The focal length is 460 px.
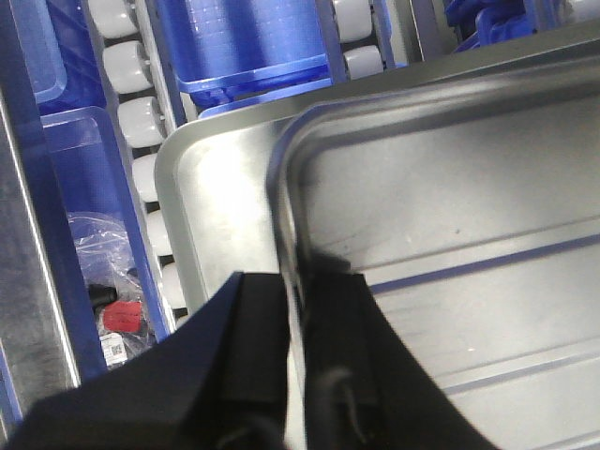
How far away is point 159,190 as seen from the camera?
9.19 inches

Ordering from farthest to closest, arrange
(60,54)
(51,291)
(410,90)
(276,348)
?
(60,54) → (51,291) → (410,90) → (276,348)

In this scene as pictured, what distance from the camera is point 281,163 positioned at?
11.6cm

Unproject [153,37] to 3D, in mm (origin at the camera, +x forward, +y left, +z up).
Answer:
(294, 86, 105)

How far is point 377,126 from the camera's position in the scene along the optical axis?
11.9cm

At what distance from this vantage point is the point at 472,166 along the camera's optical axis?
126 mm

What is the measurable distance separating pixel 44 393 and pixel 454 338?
222 mm

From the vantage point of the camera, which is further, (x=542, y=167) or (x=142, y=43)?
(x=142, y=43)

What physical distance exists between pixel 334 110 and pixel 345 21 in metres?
0.20

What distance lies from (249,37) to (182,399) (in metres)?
0.75

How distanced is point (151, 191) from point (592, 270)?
227 mm

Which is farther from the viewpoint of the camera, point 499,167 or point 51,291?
point 51,291

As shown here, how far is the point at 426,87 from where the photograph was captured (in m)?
0.12

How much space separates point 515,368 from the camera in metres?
0.14

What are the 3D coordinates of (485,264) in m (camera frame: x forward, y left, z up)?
(0.133, -0.056, -0.017)

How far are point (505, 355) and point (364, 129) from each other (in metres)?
0.08

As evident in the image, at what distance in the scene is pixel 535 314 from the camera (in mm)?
137

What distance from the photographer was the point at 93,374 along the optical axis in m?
0.26

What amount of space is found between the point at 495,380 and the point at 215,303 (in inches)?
3.68

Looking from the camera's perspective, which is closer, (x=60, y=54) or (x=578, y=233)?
(x=578, y=233)

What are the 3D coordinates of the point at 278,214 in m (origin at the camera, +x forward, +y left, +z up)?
(0.118, 0.003, -0.003)

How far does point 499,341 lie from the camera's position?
13.7 centimetres

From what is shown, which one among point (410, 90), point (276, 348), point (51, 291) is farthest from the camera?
point (51, 291)
